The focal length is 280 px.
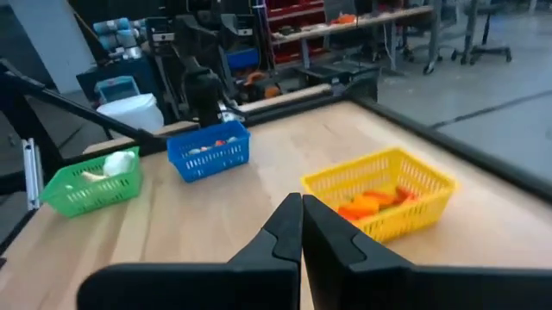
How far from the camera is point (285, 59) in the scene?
3.861 metres

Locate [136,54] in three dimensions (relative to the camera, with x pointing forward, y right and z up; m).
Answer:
(2.439, -1.230, 0.898)

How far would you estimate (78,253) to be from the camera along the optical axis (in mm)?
401

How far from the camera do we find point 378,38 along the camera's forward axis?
3516 mm

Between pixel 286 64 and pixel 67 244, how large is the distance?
376.9 cm

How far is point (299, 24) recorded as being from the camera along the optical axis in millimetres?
3730

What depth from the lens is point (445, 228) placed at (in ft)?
1.069

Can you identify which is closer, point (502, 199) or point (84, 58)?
point (502, 199)

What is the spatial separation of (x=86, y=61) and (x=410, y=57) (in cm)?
466.1

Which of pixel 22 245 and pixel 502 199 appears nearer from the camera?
pixel 502 199

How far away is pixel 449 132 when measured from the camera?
2.108m

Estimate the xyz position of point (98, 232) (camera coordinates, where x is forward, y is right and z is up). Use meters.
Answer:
(0.435, -0.279, -0.120)

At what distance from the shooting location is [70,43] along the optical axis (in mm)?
3917

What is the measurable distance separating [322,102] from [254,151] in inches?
10.09

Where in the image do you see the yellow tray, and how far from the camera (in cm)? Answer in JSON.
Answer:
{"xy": [379, 194], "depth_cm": 38.4}

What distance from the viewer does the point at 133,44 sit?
96.32 inches

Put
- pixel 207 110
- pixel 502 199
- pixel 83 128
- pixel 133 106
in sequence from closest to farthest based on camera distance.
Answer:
pixel 502 199 < pixel 207 110 < pixel 133 106 < pixel 83 128

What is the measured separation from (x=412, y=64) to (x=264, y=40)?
2020 mm
